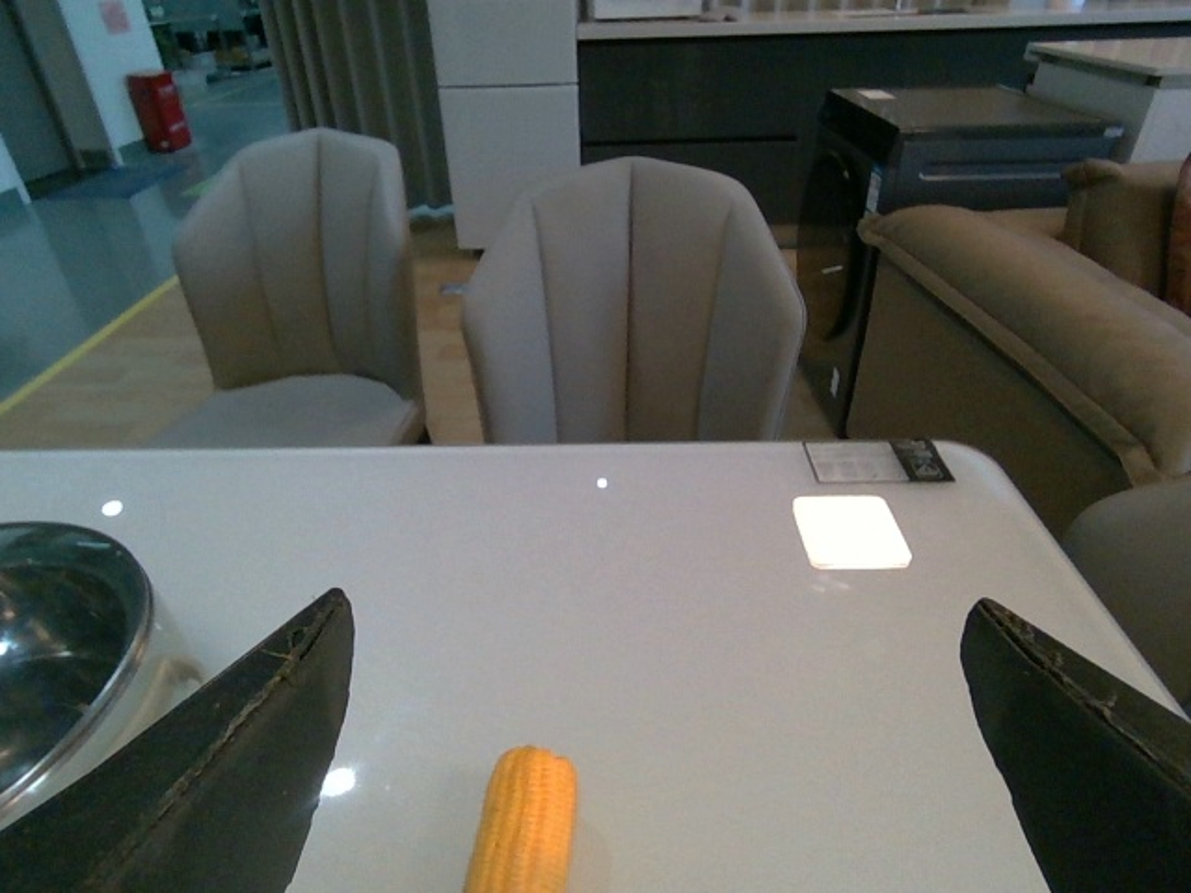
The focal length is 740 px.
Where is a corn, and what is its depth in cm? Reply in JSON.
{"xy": [523, 819], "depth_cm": 37.9}
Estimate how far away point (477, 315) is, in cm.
101.6
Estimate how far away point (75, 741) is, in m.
0.326
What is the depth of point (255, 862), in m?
0.077
